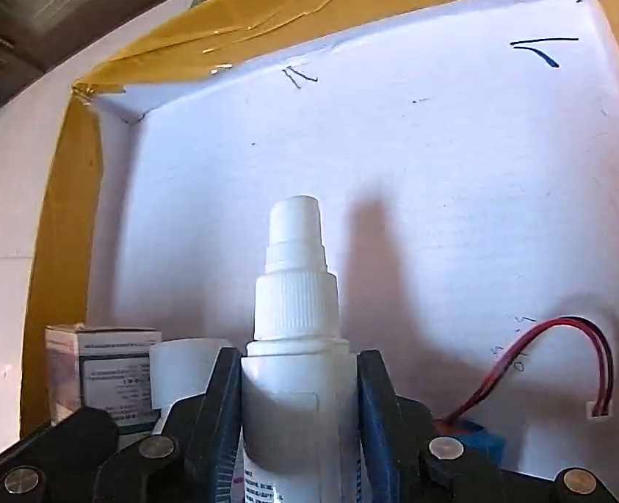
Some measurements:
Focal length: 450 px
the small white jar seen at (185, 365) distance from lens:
130 mm
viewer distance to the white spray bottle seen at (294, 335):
103 mm
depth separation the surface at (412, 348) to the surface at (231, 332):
33 mm
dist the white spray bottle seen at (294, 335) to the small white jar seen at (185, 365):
46 mm
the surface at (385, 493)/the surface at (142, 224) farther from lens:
the surface at (142, 224)
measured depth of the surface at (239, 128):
178 mm
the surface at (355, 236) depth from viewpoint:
141 mm
